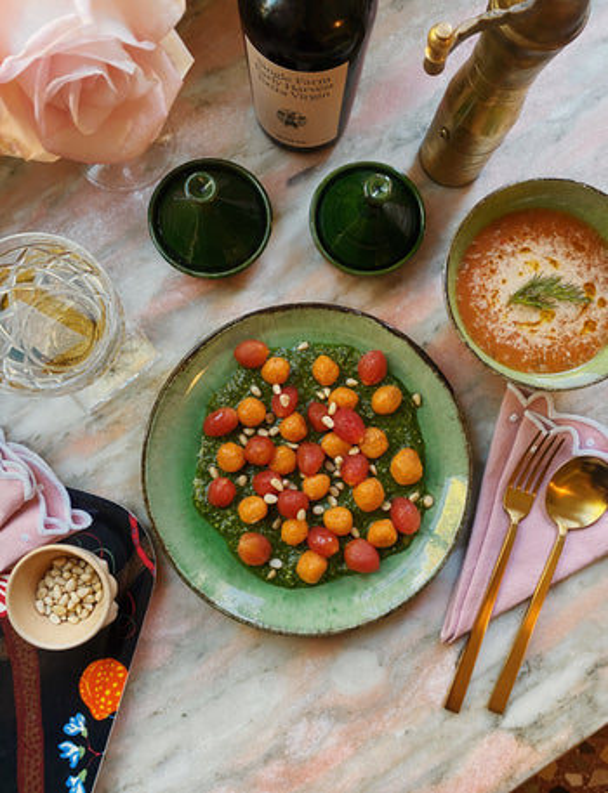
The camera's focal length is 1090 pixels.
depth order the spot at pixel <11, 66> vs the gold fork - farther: gold fork
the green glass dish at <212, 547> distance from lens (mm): 779
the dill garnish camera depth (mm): 747
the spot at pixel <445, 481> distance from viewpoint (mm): 773
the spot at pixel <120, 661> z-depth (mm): 779
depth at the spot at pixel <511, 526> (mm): 774
